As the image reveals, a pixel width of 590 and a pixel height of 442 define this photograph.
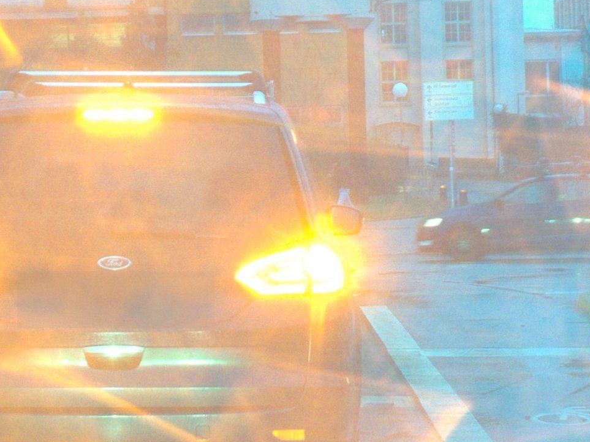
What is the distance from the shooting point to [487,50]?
50.7 ft

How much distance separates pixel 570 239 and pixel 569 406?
1.22 metres

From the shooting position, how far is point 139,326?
7536mm

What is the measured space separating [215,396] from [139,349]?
321 millimetres

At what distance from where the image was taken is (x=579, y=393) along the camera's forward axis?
15.3m

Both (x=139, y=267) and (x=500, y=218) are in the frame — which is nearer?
(x=139, y=267)

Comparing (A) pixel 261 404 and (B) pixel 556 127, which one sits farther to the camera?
(B) pixel 556 127

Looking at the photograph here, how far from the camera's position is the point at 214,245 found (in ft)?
24.9

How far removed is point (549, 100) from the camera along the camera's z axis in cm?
1540

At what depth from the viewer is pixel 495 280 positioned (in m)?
15.4

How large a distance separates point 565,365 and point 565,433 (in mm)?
501

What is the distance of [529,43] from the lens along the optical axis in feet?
50.5

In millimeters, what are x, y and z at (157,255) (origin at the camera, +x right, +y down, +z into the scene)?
(-494, 123, 7513)

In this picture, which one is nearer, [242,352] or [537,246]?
[242,352]

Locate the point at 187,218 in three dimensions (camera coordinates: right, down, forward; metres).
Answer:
(-0.39, -0.01, 7.58)

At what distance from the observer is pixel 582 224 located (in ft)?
50.6

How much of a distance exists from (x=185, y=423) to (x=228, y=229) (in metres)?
0.71

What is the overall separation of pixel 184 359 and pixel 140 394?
20 cm

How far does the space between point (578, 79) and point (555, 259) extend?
1.32m

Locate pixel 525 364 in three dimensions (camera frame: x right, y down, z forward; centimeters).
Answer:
(170, 105, 1552)

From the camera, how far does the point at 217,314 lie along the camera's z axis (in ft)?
24.8
